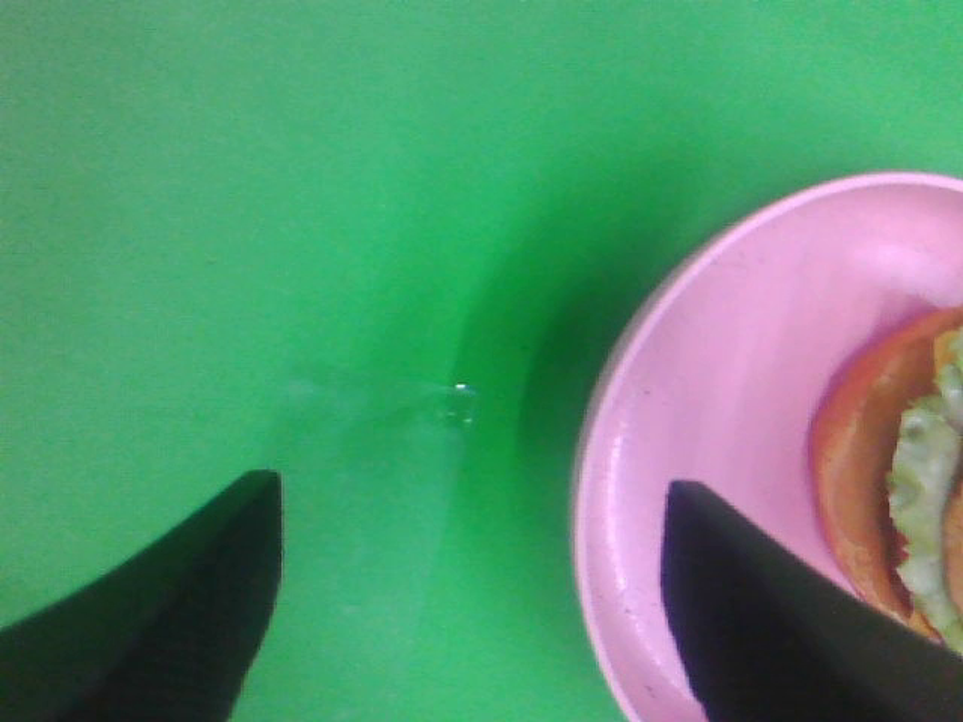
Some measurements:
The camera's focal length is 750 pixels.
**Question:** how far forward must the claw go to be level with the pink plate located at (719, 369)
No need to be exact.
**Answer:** about 4 inches

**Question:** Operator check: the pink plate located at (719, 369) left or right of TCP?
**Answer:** right

